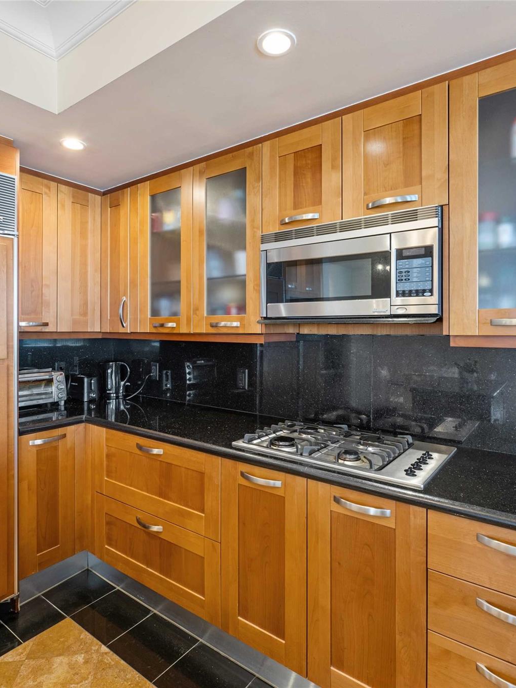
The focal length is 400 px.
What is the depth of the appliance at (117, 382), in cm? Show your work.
Endpoints: (115, 361), (115, 399)
Physical span ≈ 27.0 cm
Span in pixels = 399 - 361 = 38 px
Depth = focal length * physical span / span in pixels = 400 * 27.0 / 38 = 284.2 cm
